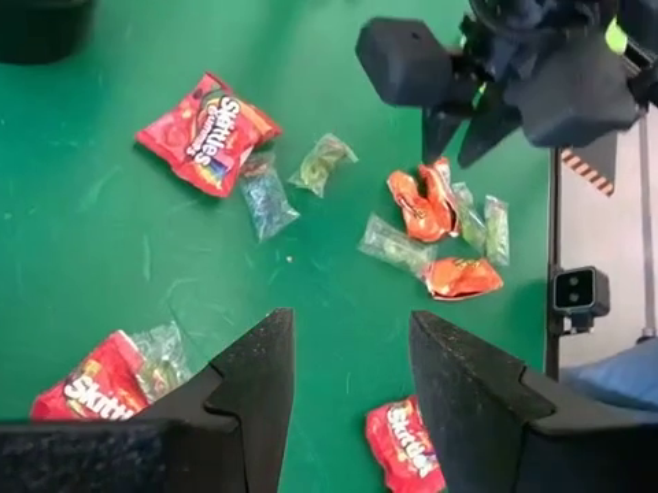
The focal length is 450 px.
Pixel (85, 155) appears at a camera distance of 30.2 centimetres.
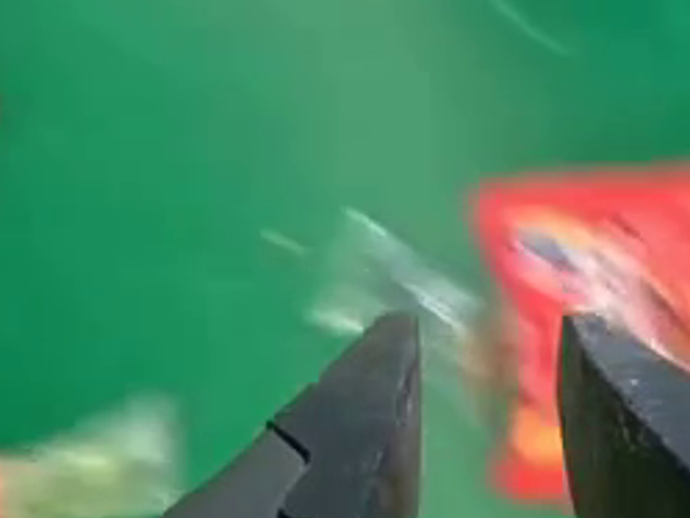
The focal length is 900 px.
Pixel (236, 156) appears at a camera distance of 31.7 centimetres.
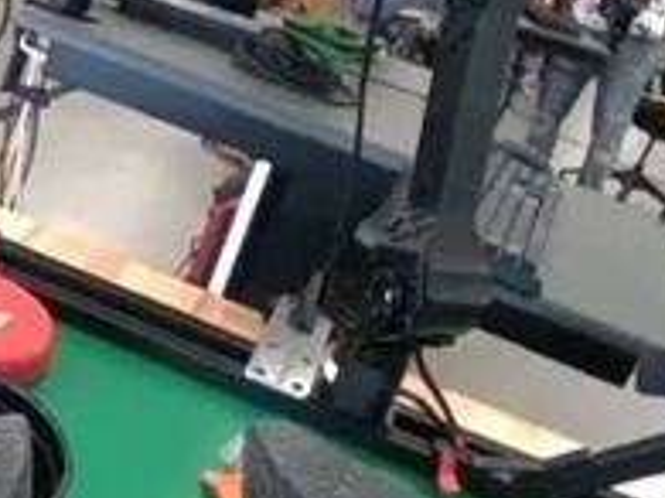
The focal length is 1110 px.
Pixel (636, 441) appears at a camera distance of 85.3 centimetres.
